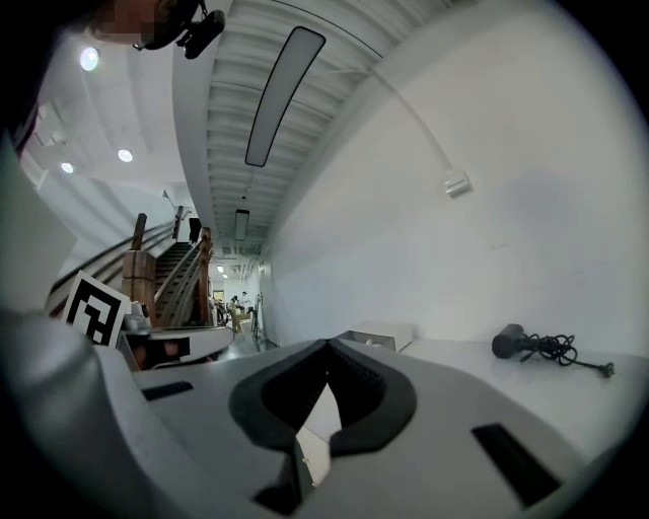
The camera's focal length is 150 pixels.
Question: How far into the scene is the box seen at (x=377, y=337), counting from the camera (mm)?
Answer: around 587 millimeters

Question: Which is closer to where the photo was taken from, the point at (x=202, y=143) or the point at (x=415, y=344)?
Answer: the point at (x=415, y=344)

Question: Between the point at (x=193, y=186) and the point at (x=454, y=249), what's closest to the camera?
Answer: the point at (x=454, y=249)

